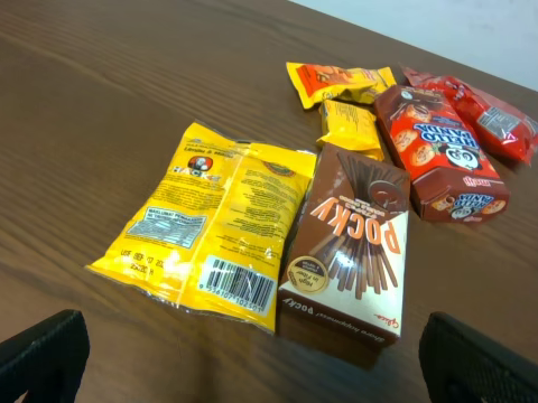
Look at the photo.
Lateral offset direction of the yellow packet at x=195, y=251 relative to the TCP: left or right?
left
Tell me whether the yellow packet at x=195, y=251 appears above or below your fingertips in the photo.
above
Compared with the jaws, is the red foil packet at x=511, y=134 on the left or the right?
right
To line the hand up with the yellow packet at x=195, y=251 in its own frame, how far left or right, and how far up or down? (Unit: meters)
left: 0.032 m, down: 0.049 m
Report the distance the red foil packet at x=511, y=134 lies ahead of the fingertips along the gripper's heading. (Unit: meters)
0.277 m
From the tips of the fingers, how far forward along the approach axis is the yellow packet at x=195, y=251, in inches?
4.3 in
